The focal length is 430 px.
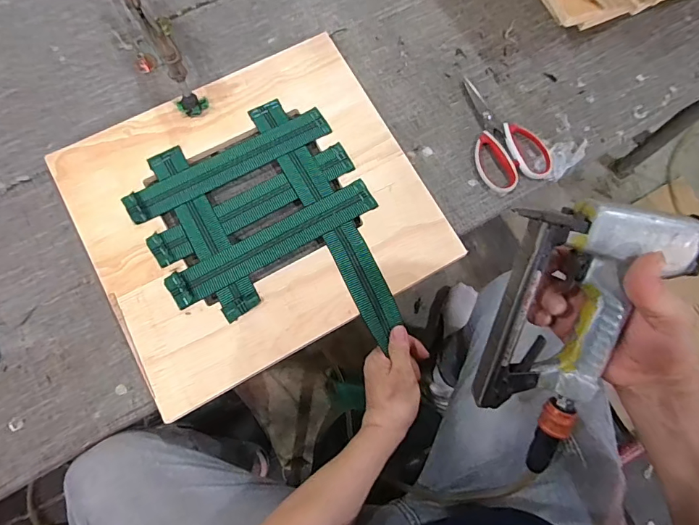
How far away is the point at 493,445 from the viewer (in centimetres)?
48.8

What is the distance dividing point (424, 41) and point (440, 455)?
1.964 feet

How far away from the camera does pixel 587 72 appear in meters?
0.648

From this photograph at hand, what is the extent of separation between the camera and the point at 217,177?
0.587 metres

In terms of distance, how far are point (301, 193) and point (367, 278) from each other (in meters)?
0.147

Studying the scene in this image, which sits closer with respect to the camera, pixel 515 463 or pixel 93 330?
pixel 515 463

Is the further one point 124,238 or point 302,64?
point 302,64

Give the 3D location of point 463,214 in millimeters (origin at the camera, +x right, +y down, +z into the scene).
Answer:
(157, -66, 586)

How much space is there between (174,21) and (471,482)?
0.777 meters

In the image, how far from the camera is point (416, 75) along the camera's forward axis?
2.133ft

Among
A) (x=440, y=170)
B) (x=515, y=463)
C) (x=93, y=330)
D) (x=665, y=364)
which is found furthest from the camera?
(x=440, y=170)

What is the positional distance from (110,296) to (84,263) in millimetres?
67

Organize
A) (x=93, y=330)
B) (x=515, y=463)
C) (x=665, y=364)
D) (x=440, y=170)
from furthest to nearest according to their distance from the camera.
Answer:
1. (x=440, y=170)
2. (x=93, y=330)
3. (x=515, y=463)
4. (x=665, y=364)

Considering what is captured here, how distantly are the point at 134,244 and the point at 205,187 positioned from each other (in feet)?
0.382

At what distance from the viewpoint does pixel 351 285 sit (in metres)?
0.539

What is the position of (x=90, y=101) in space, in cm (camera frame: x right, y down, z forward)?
(-37.8, -23.4, 62.4)

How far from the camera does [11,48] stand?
2.145 feet

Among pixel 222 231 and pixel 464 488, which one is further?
pixel 222 231

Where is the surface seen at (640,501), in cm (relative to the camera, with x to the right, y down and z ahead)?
(38.3, 31.4, 56.3)

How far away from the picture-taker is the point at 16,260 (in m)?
0.555

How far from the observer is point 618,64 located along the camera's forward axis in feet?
2.146

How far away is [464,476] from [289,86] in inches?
22.09

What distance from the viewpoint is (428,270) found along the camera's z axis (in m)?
0.546
